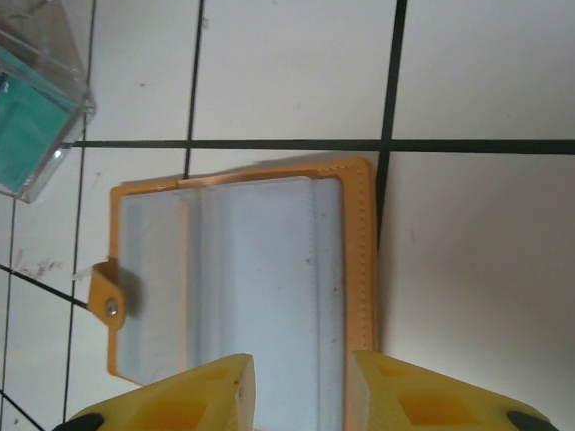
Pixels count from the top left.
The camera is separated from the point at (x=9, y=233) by 0.311 meters.
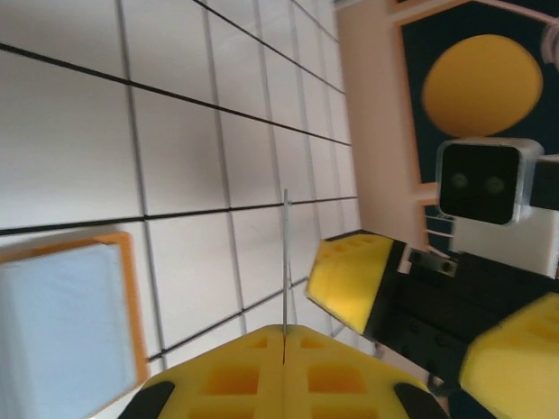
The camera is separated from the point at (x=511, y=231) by 0.178 meters.
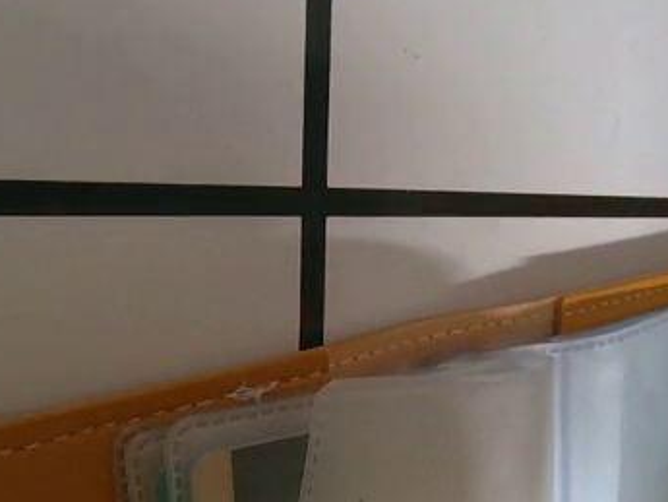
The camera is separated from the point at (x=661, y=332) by 0.131 meters.
